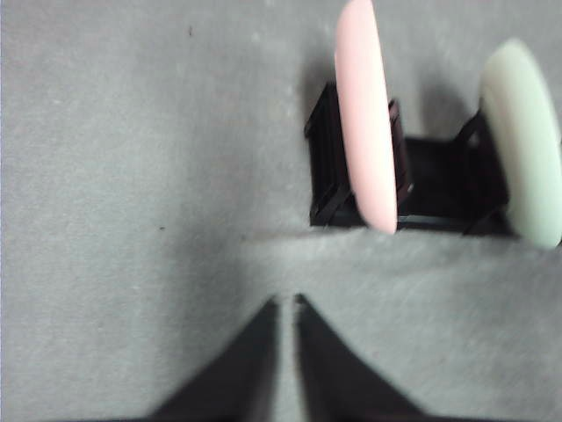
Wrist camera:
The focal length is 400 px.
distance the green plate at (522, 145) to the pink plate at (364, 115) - 5.6 inches.
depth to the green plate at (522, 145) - 12.4 inches.
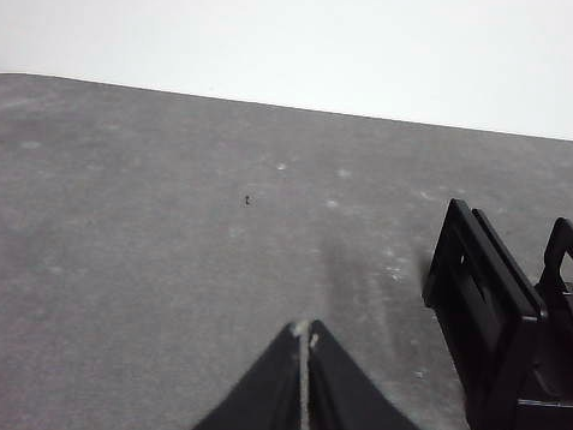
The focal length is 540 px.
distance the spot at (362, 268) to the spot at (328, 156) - 8.6 inches.
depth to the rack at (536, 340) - 9.8 inches.
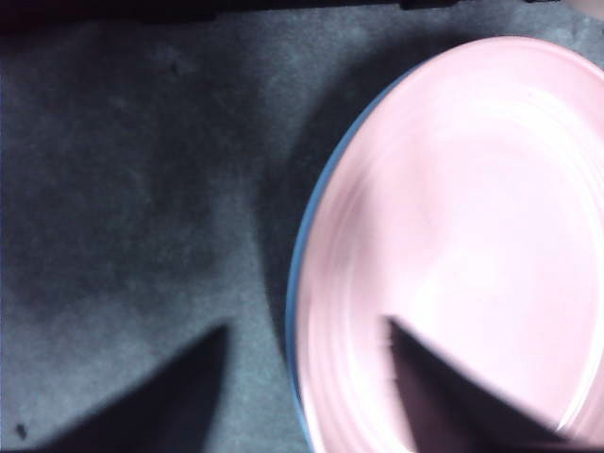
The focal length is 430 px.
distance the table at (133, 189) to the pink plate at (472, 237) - 5.4 inches.
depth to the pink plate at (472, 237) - 7.3 inches.
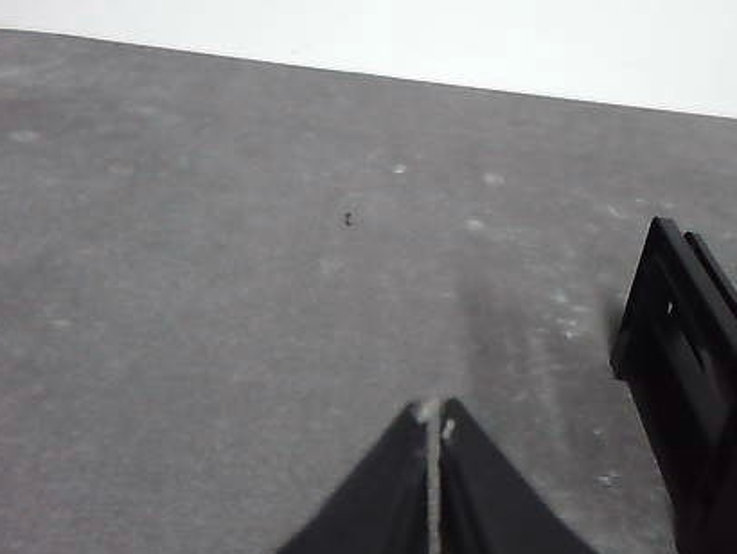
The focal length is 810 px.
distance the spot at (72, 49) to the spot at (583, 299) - 19.6 inches.
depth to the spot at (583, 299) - 17.0 inches.
